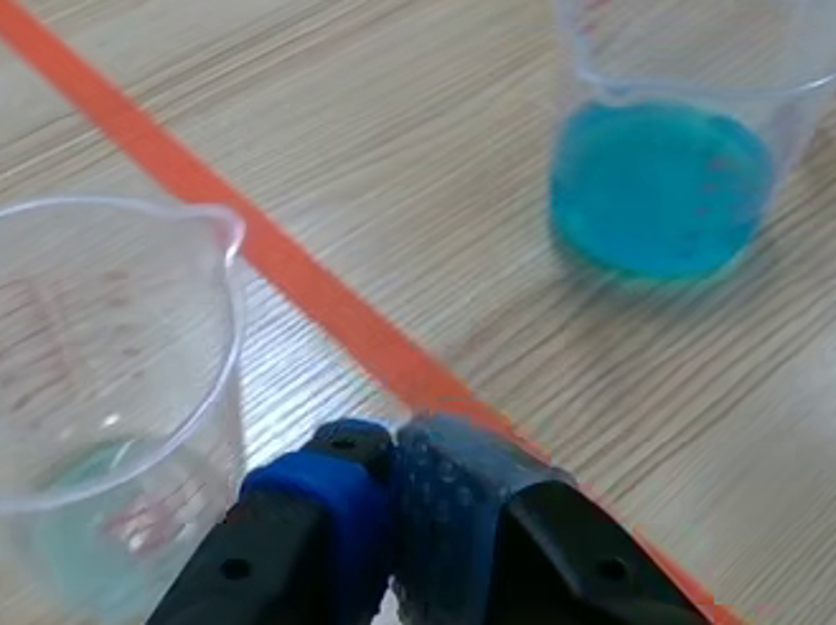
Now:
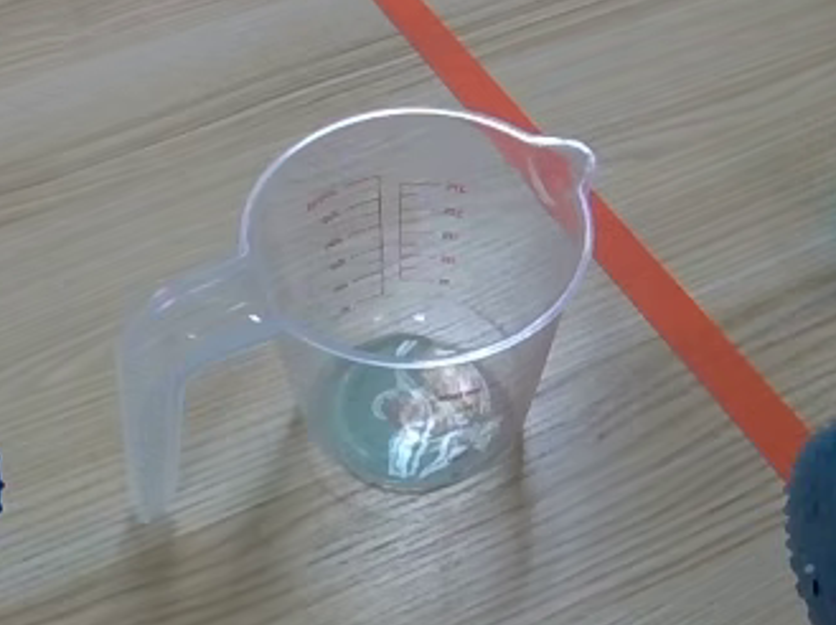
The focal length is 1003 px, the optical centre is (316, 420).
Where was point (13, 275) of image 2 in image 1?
out of view
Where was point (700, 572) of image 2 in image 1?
out of view
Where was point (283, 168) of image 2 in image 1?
out of view
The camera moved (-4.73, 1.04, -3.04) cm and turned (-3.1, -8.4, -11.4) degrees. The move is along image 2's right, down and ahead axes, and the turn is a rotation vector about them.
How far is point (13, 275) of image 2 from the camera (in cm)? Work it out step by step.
Match in image 1: out of view, so can't triangulate
Depth: about 38.2 cm
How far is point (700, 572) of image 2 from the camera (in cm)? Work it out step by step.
Match in image 1: out of view, so can't triangulate
Depth: about 30.1 cm
